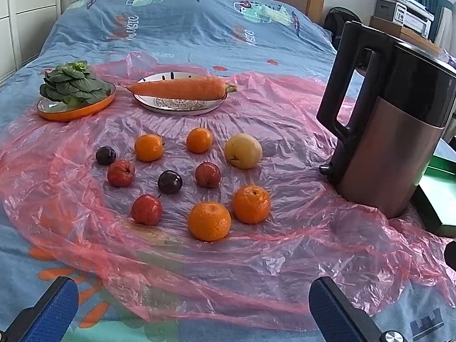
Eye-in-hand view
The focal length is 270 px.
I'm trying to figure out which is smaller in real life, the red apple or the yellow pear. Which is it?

The red apple.

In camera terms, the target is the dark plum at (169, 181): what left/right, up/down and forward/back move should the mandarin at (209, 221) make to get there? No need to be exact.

Left 4 centimetres, up 4 centimetres, forward 5 centimetres.

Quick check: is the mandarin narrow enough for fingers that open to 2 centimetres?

No.

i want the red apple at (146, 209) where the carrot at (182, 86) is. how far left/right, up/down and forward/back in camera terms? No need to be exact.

Right 3 centimetres, up 23 centimetres, forward 20 centimetres.

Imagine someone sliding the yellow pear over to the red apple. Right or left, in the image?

Left.

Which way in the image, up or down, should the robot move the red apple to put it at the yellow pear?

Up.

